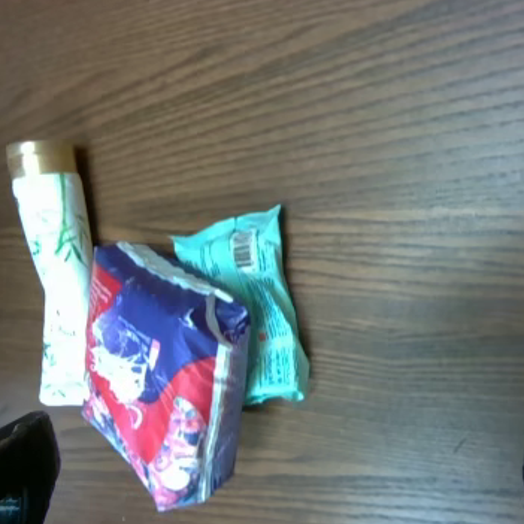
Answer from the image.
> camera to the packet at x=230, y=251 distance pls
about 31.0 cm
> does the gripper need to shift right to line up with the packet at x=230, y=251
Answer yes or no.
no
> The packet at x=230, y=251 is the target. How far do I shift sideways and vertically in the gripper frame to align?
3.8 cm left / 5.2 cm down
